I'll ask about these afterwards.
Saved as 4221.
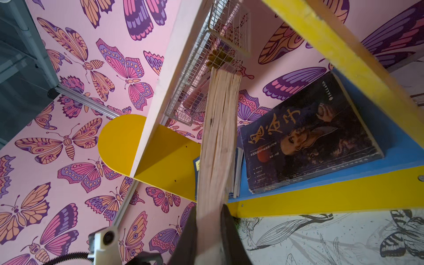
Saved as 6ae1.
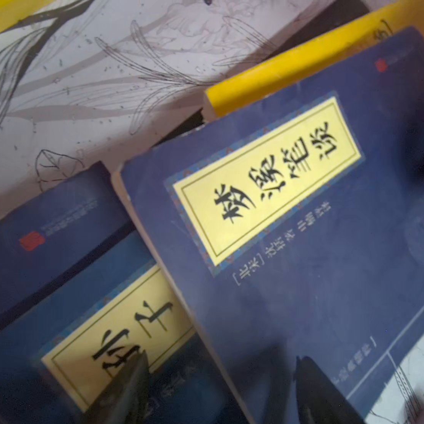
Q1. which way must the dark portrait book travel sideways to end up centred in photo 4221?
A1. Left

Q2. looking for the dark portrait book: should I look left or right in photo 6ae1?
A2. Right

